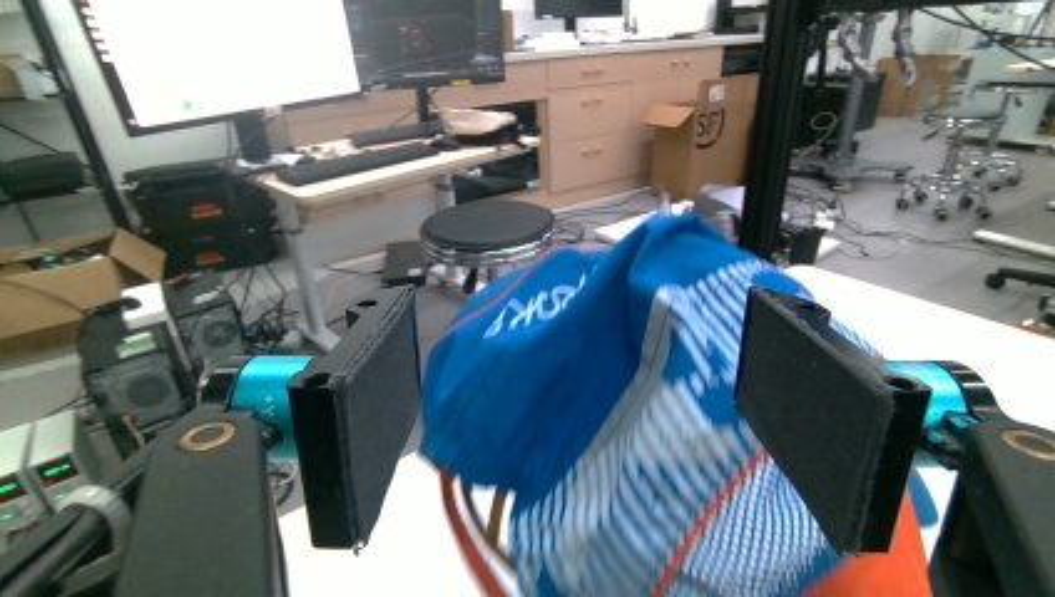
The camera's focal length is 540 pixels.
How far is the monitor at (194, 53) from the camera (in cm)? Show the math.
Physical size ≈ 59.8 cm
Edge pixels: (101, 69), (347, 28)
Size in the image = √((347 - 101)² + (69 - 28)²) = 249 px
Distance = focal length × physical size / size in the image = 540 × 59.8 / 249 = 129.7 cm
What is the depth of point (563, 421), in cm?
15.8
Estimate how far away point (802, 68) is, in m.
1.312
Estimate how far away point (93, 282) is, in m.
1.878
